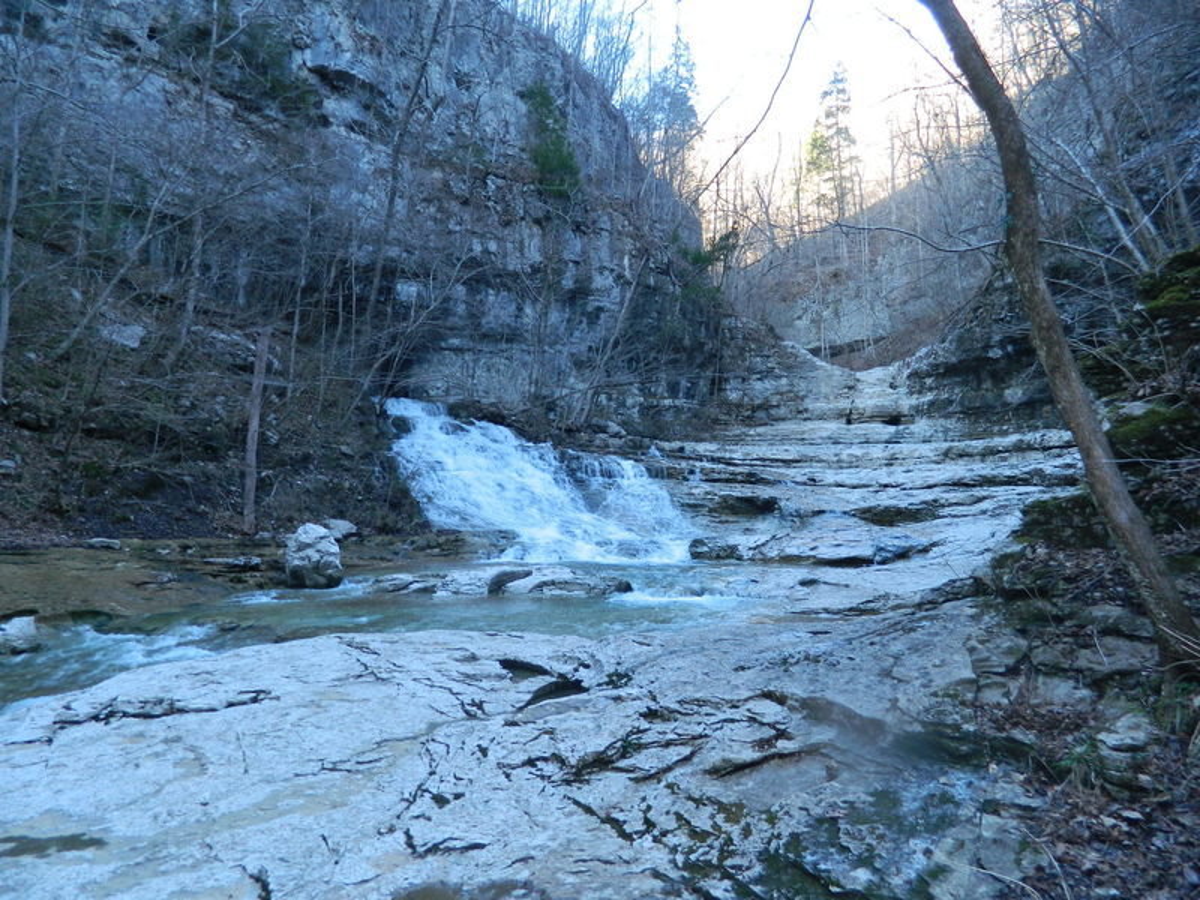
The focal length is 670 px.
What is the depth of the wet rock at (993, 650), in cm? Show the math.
Endpoints: (966, 648), (1027, 648)
Real size ≈ 30.7 cm
Size in the image = 1027 − 966 = 61 px
Distance from the camera = focal length × real size / size in the image = 670 × 30.7 / 61 = 337.2 cm
